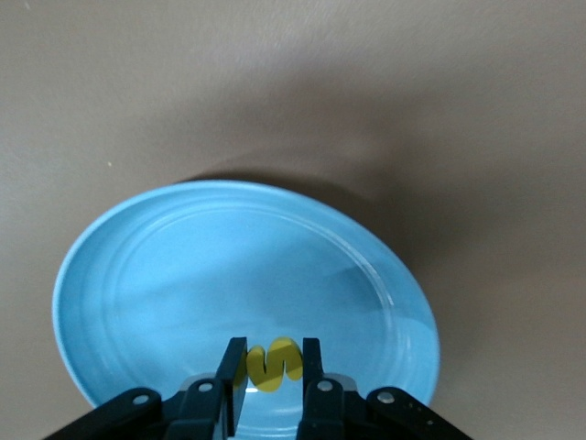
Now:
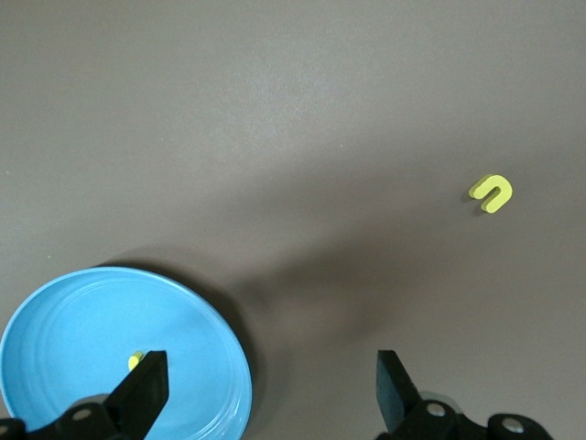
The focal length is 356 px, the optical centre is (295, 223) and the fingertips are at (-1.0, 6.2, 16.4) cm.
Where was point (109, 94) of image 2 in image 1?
out of view
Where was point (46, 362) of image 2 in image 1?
[119, 314]
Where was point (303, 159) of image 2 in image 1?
out of view
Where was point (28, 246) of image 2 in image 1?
[76, 145]
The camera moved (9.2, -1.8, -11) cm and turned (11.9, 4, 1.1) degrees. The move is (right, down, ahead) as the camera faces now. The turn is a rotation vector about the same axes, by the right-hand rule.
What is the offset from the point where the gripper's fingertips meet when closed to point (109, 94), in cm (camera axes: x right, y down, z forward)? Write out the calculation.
Same point in image 1: out of view, so can't triangulate
Estimated depth ≈ 25.2 cm
Right of the camera ≈ -13.3 cm
Down from the camera ≈ -9.2 cm
Offset = (right, down, depth) − fingertips = (-13.3, -9.2, 25.2) − (-1.0, 6.2, 16.4) = (-12.3, -15.4, 8.8) cm
Between the fingers? no
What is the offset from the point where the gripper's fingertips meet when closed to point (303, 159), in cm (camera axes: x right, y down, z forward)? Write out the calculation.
Same point in image 1: out of view, so can't triangulate
Estimated depth ≈ 25.8 cm
Right of the camera = (x − centre x) × depth / focal length = (303 − 295) × 25.8 / 356 = 0.6 cm
Down from the camera = (y − centre y) × depth / focal length = (159 − 223) × 25.8 / 356 = -4.6 cm
Offset = (right, down, depth) − fingertips = (0.6, -4.6, 25.8) − (-1.0, 6.2, 16.4) = (1.6, -10.8, 9.4) cm
Between the fingers? no
